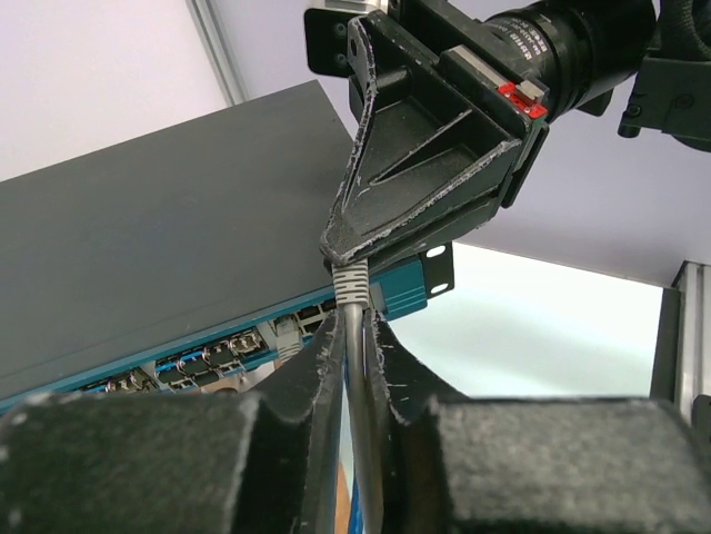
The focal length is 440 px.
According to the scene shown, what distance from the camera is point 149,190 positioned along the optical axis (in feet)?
1.163

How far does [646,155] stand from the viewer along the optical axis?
53.6 centimetres

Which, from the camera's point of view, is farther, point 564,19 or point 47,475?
point 564,19

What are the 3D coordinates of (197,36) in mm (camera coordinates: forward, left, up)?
(687, 259, 373)

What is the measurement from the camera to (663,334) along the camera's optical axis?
530 mm

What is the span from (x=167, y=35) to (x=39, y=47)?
18.4 cm

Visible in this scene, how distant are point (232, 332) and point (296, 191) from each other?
11.9 centimetres

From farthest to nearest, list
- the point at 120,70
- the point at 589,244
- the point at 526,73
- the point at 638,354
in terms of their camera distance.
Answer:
the point at 589,244, the point at 120,70, the point at 638,354, the point at 526,73

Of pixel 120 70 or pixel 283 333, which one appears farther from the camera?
pixel 120 70

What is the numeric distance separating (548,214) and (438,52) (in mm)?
528

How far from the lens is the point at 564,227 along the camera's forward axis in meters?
0.658

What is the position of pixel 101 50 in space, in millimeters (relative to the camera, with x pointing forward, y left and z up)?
(571, 342, 292)

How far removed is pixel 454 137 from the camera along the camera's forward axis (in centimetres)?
17.9

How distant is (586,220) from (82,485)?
0.704 m

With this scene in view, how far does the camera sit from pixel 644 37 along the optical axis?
0.691ft

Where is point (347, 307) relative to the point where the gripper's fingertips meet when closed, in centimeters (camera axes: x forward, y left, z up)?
(-0.3, 0.2, 0.5)

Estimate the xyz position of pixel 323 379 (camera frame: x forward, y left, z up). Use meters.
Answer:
(0.088, 0.007, -0.022)

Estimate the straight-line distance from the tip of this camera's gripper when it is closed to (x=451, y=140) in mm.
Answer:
87

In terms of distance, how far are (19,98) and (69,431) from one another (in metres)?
0.642

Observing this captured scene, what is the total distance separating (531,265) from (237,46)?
580 mm

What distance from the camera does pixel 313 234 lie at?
273 millimetres

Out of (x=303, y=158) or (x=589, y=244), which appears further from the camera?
(x=589, y=244)

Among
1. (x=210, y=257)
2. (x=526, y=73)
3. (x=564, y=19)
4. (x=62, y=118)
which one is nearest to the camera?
(x=526, y=73)

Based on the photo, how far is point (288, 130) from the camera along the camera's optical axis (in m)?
0.381

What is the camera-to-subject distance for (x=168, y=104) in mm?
674

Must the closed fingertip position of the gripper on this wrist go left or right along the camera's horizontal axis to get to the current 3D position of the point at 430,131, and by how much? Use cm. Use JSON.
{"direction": "right", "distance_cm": 3.2}

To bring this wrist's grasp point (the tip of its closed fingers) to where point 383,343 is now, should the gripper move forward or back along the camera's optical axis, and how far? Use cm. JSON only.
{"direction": "back", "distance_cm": 3.8}
